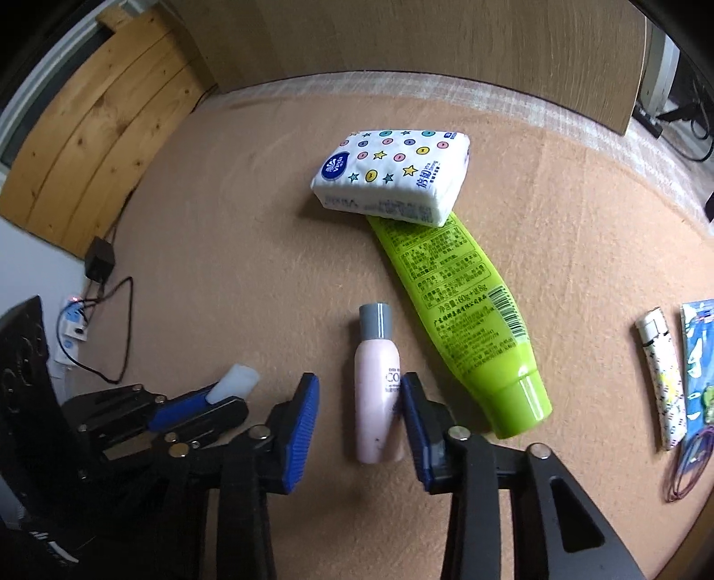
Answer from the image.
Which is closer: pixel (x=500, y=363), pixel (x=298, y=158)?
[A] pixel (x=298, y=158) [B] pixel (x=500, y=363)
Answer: [B]
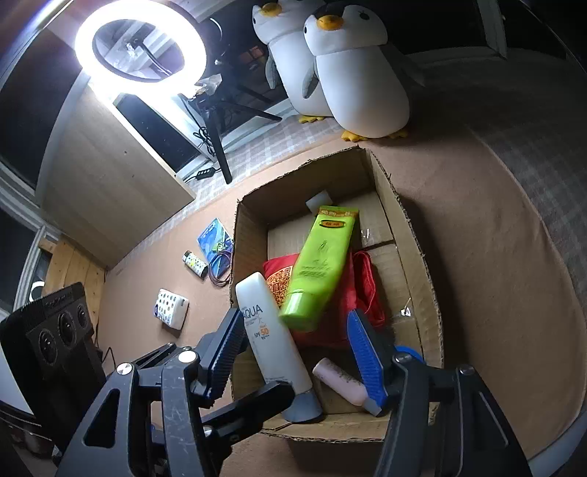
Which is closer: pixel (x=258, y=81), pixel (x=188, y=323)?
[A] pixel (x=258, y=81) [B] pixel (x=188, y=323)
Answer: [B]
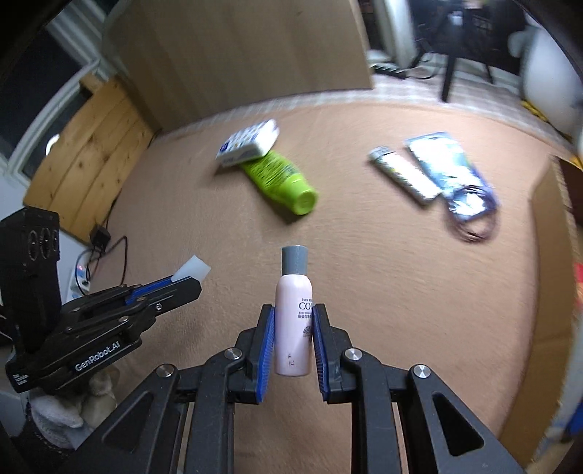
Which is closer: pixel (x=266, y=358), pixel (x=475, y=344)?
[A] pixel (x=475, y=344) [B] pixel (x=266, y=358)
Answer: [B]
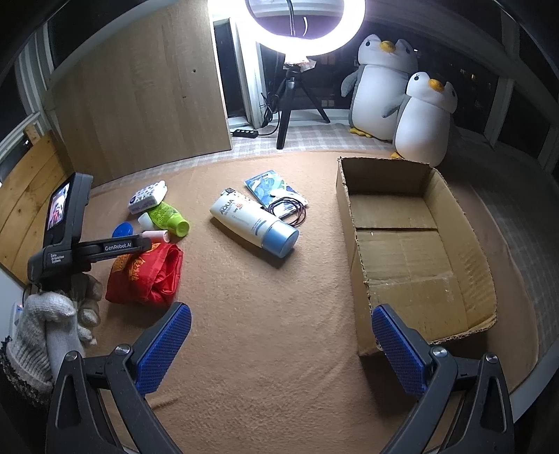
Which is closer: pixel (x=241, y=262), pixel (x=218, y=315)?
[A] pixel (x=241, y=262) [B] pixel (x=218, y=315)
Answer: [B]
